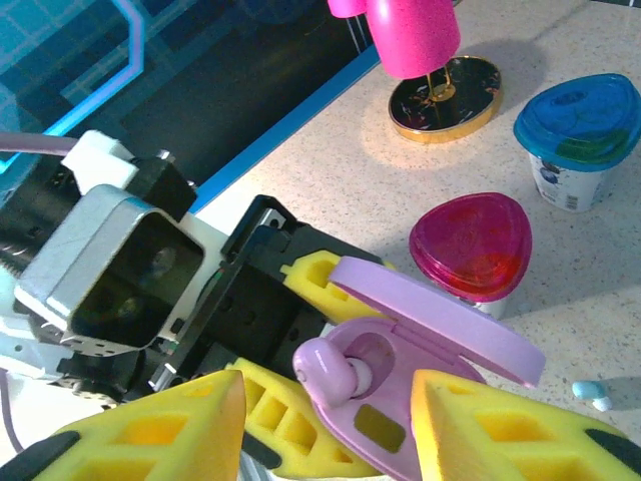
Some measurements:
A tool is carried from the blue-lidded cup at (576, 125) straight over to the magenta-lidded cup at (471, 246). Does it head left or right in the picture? left
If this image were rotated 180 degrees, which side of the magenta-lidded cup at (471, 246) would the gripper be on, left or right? right
